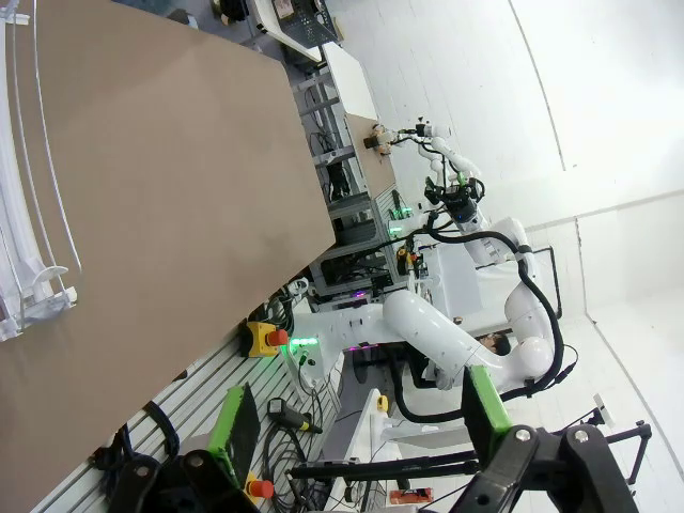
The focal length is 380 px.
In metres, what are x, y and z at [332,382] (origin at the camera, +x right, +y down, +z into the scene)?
(-0.059, 0.370, 1.317)

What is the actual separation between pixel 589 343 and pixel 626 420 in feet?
4.314

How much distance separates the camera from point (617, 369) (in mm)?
2970

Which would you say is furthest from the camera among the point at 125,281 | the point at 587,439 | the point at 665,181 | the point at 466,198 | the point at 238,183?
the point at 665,181

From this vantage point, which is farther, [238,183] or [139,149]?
[238,183]

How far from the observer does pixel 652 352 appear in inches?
115.02

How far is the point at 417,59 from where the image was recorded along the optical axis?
151.68 inches

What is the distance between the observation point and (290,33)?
124.7cm

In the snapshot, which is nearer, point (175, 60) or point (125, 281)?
point (125, 281)

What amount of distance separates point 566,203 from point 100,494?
4.593 metres

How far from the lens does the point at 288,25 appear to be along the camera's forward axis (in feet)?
3.857

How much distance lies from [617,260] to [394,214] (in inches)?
116.13

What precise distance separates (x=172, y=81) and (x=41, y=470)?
2.046ft

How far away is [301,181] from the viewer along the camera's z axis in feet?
3.436

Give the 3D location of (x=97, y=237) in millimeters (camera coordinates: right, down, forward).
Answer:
(-308, -47, 403)

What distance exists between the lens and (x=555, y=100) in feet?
11.691

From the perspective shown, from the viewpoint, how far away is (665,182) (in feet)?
11.090

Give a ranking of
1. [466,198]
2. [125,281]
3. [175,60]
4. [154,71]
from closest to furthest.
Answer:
[125,281], [154,71], [175,60], [466,198]

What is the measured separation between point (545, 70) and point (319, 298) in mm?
3479

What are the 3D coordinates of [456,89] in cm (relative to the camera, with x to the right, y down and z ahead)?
(118.9, -207.8, 384.3)

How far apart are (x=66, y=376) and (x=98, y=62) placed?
42.7 centimetres

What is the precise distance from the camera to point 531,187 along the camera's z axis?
393.5cm

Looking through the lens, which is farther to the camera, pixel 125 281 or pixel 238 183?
pixel 238 183
